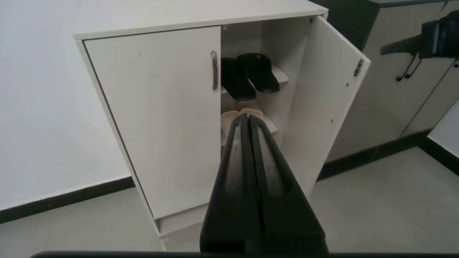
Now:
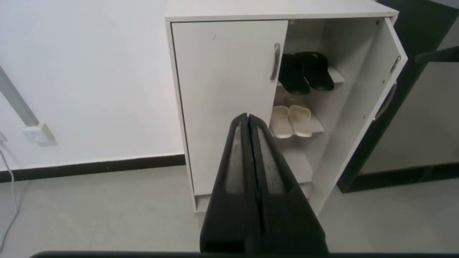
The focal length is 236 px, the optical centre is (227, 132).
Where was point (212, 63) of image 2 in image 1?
[144, 80]
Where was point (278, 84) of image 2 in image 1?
[222, 92]
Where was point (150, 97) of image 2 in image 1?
[87, 119]
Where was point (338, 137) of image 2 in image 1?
[291, 135]
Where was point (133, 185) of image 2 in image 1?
[83, 218]
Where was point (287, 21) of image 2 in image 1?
[219, 26]
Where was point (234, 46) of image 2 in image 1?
[166, 59]
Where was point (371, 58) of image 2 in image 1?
[309, 55]
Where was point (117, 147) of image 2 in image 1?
[57, 180]
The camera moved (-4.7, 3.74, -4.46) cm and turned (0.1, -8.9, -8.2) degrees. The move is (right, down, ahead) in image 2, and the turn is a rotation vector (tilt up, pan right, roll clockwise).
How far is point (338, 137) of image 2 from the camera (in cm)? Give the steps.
Same point in image 1: (291, 135)
Lens distortion: small
Corrected for the turn = (291, 135) rotated by (-0.1, 8.9, 8.2) degrees = (331, 148)
Disparity in y = 148 - 137 = 11 px
Pixels from centre = 148 - 132 = 16 px
Depth = (focal length × move down - pixels from centre × move ahead) / disparity = (236 × 3.74 - 16 × (-4.46)) / 11 = (882.64 - (-71.36)) / 11 = 954 / 11 = 86.7 cm
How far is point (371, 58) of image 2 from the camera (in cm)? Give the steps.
Same point in image 1: (309, 55)
Lens distortion: small
Corrected for the turn = (309, 55) rotated by (-0.1, 8.9, 8.2) degrees = (364, 66)
Disparity in y = 66 - 58 = 8 px, too small to triangulate
Estimated depth ≈ 67.0 cm
